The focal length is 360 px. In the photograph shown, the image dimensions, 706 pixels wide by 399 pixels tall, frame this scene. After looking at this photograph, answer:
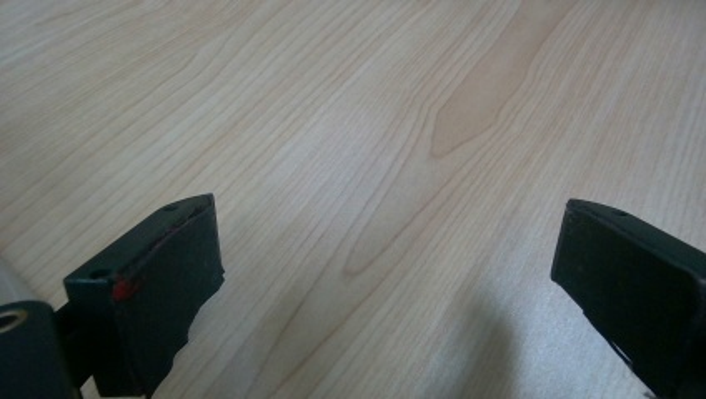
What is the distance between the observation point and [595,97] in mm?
157

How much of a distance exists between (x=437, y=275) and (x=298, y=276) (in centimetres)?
4.6

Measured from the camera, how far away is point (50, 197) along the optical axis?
0.462 feet

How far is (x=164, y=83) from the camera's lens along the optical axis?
0.171 meters

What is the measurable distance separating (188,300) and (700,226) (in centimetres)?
16.4

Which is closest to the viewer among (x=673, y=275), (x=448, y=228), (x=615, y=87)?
(x=673, y=275)

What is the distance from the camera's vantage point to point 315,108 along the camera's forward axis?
159 millimetres

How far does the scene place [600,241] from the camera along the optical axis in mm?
78

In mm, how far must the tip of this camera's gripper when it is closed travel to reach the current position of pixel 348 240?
19

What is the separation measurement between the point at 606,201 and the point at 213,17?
208 mm

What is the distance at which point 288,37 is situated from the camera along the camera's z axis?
0.185m

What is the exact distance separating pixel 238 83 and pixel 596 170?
157 mm

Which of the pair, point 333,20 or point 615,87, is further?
point 333,20

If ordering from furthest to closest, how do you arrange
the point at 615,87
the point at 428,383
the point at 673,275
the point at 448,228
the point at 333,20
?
the point at 333,20 → the point at 615,87 → the point at 448,228 → the point at 428,383 → the point at 673,275

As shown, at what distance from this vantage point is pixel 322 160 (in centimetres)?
14.5

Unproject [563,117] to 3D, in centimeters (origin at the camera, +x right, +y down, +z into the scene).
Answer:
(8.9, -3.5, 15.2)

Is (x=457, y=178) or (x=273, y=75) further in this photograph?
(x=273, y=75)

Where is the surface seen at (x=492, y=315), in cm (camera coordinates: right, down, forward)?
(4.3, 3.6, 11.2)

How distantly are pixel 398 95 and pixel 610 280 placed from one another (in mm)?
112

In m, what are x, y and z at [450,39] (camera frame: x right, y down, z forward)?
(0.049, -0.081, 0.180)

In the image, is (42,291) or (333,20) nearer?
(42,291)

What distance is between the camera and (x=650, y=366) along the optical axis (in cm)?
6.7

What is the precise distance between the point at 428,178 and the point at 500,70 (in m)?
0.072

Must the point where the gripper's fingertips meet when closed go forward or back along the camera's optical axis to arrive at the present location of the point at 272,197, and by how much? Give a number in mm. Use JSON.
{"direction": "forward", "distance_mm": 24}

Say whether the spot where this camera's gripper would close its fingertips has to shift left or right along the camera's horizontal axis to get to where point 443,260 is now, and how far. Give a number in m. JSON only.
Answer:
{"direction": "right", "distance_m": 0.021}

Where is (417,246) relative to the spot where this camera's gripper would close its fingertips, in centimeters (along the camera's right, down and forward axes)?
(1.2, 0.9, 1.1)

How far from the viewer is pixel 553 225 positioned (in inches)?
5.01
